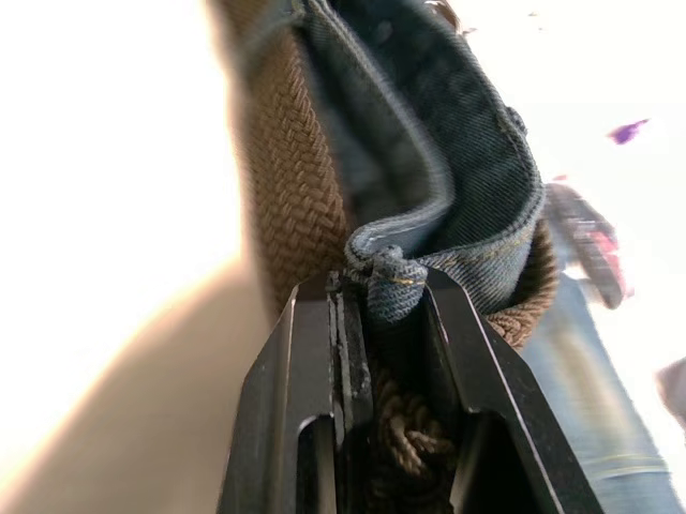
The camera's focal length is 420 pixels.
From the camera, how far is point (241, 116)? 15 centimetres, roughly.
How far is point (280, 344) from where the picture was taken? Point (280, 344) sits about 7 centimetres away.
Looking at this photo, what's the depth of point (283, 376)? Roughly 6 centimetres.
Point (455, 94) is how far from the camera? Roughly 13 centimetres from the viewpoint.
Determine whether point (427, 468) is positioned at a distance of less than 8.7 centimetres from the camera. yes
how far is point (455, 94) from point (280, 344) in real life It comes to 10 centimetres.
